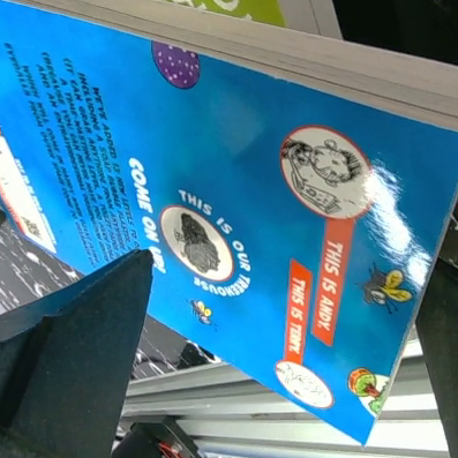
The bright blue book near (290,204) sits 43 mm from the gripper's fingertips.
